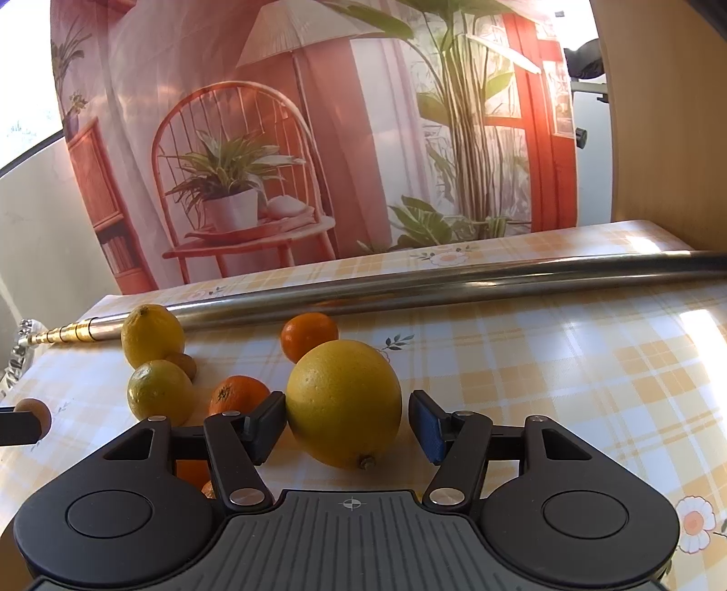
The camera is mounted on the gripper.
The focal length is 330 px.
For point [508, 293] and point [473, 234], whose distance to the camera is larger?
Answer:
Point [473, 234] is farther.
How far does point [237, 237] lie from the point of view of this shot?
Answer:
About 73 centimeters.
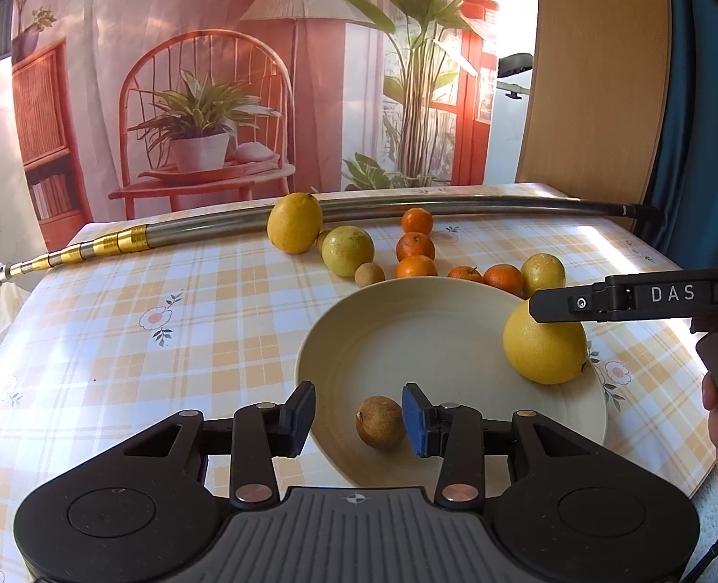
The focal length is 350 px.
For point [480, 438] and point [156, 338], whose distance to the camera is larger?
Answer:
Point [156, 338] is farther.
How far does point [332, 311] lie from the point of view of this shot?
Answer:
About 24 centimeters.
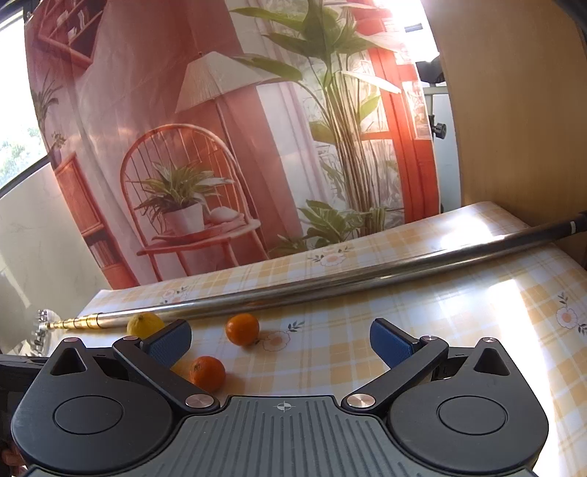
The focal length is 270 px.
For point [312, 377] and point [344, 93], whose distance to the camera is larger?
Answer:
Point [344, 93] is farther.
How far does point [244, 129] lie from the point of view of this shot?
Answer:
About 63 centimeters.
